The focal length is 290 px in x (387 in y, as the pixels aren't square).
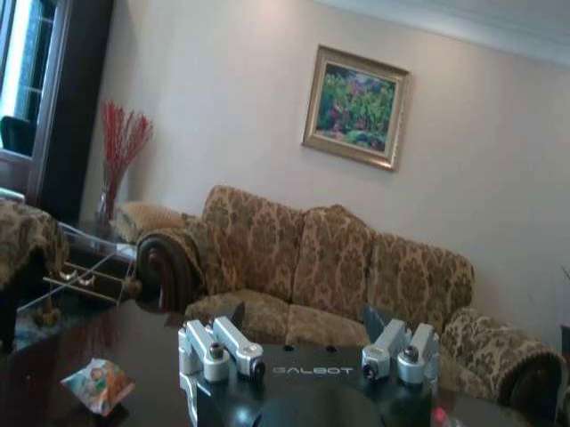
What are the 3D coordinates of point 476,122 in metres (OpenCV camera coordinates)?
(1.578, -0.592, 2.425)

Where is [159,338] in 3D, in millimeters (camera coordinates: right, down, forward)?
(-379, 269, 842)

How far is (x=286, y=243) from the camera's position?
6.964 ft

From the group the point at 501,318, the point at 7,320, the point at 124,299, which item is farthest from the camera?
the point at 501,318

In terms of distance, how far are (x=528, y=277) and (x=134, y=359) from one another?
288.9 centimetres

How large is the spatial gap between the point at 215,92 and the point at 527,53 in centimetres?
266.6

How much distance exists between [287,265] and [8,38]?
7.772 ft

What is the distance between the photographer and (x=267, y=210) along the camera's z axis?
85.31 inches

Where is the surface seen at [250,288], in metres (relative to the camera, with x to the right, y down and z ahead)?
(-0.271, 0.381, 2.030)

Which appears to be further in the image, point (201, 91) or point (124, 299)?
point (201, 91)

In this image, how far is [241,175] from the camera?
8.086ft

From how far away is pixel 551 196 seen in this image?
2.386m

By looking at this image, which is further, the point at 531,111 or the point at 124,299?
the point at 531,111

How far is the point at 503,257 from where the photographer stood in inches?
93.86

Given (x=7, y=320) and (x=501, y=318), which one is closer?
(x=7, y=320)

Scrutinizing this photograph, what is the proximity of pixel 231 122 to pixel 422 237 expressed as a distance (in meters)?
1.768

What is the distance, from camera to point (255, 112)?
2481mm

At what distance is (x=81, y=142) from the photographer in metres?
2.395

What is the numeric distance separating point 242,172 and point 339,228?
0.899m

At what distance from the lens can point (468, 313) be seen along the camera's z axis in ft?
6.403

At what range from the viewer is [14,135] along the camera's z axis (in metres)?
2.145

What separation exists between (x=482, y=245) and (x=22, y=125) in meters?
3.661

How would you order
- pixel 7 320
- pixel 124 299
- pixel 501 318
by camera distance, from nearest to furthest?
pixel 7 320 < pixel 124 299 < pixel 501 318
